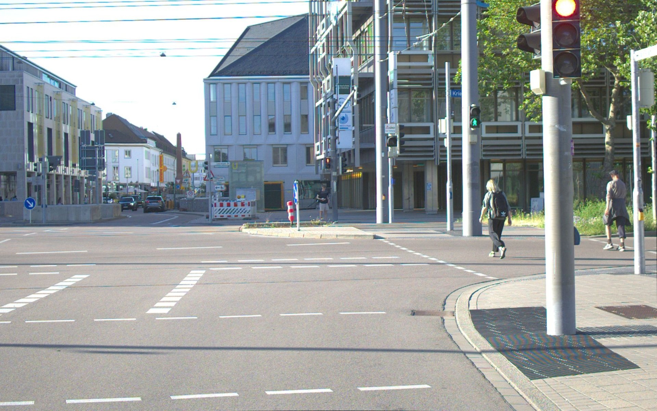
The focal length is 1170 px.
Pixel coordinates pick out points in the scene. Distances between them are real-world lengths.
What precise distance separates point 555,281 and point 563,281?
20 centimetres

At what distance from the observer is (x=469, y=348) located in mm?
11003

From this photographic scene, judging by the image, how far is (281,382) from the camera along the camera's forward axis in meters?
8.99

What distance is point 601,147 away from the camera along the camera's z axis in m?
67.7

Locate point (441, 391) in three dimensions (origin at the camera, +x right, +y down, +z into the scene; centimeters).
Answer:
(84, 138, 859)

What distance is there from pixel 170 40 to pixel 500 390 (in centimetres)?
2683

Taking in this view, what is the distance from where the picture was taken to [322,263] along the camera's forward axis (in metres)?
21.8

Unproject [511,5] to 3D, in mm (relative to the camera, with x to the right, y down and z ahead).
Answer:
(9055, -9526, 57468)

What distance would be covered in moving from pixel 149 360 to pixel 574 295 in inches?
274

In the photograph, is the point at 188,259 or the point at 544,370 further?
the point at 188,259

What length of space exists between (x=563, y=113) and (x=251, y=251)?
1814 inches

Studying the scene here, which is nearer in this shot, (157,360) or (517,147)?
(157,360)

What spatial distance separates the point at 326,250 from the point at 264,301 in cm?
1008

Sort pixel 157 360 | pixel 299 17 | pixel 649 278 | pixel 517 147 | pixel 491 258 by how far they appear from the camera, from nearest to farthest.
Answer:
pixel 157 360 < pixel 649 278 < pixel 491 258 < pixel 299 17 < pixel 517 147

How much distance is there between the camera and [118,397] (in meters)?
8.30

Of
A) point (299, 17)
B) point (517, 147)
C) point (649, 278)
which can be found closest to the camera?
point (649, 278)

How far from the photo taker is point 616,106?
73.6 meters

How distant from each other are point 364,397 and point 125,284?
394 inches

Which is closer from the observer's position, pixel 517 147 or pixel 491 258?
pixel 491 258

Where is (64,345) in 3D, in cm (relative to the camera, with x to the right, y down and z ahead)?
(-246, 134, 1101)

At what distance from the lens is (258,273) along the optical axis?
64.6ft

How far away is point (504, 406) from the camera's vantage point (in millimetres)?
8066

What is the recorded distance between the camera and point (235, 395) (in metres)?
8.50
